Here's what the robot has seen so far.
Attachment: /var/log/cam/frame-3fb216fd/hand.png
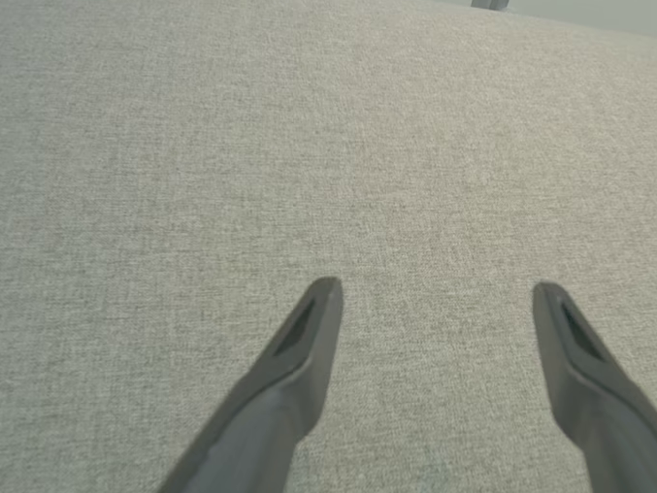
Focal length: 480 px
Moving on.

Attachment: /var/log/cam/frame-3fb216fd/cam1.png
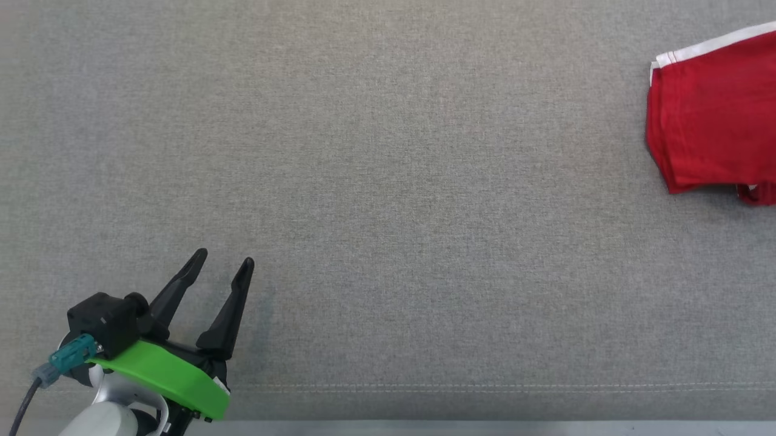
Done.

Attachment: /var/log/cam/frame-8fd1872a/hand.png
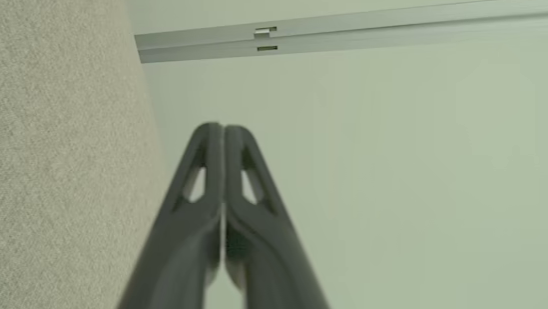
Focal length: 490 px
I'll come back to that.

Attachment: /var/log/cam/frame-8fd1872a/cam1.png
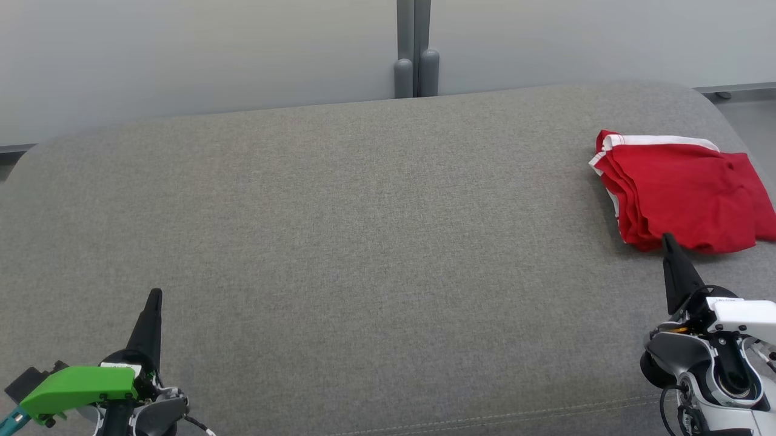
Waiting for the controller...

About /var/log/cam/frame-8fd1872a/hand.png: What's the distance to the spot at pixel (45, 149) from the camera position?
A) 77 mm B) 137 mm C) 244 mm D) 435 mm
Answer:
C
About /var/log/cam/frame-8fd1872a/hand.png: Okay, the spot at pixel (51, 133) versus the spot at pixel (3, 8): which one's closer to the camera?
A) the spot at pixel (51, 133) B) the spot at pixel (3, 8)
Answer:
B
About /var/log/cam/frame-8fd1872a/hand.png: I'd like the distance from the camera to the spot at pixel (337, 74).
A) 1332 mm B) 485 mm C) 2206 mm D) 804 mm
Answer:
D
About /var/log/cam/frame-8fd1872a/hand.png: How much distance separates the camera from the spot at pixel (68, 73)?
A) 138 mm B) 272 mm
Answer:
B
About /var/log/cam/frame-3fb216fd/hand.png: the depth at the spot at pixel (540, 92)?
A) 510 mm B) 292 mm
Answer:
B
